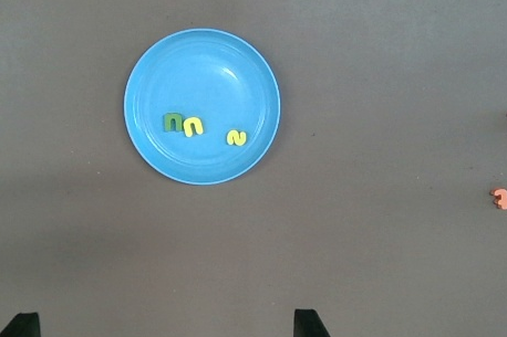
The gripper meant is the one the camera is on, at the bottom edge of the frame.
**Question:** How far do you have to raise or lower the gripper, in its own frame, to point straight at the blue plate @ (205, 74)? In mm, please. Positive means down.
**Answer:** -137

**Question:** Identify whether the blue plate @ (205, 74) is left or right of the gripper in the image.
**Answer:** right

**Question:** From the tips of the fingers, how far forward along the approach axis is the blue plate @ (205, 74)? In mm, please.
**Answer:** 403

